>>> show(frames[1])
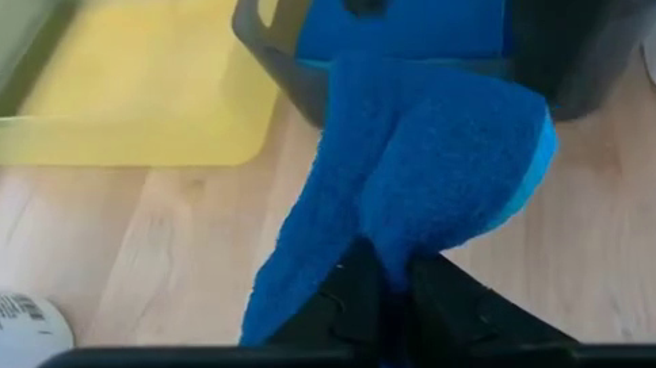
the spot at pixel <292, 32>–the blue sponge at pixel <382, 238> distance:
21.4 centimeters
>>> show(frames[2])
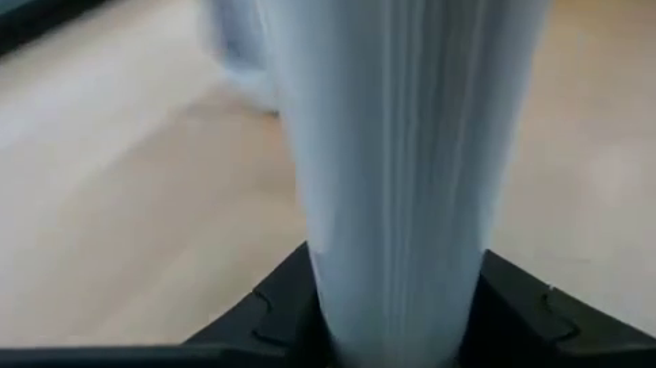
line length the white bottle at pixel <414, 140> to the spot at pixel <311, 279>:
4.1 centimeters
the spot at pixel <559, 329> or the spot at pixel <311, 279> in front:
the spot at pixel <559, 329>
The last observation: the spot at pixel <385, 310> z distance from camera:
6.5 centimeters
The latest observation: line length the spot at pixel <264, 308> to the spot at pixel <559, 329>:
4.3 centimeters
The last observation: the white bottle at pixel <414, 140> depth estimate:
4.9 centimeters
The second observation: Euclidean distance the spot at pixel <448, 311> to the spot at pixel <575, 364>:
1.9 centimeters
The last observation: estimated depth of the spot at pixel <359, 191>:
5.4 centimeters
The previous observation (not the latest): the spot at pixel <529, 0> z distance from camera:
12.6 centimeters
